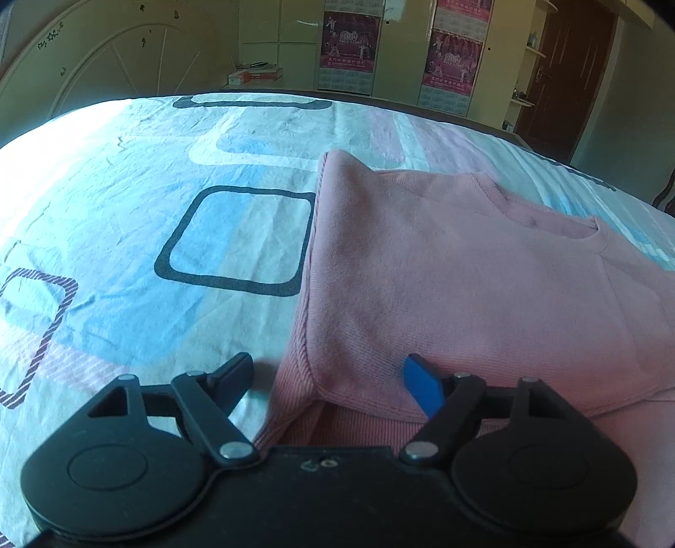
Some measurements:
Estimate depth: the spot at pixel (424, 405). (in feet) about 0.4 ft
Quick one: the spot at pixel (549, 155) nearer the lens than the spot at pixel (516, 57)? no
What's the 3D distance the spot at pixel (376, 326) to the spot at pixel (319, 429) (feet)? about 0.2 ft
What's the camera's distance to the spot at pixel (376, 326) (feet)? about 0.5 ft
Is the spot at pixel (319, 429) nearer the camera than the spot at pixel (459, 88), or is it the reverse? the spot at pixel (319, 429)
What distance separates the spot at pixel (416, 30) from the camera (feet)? about 5.1 ft
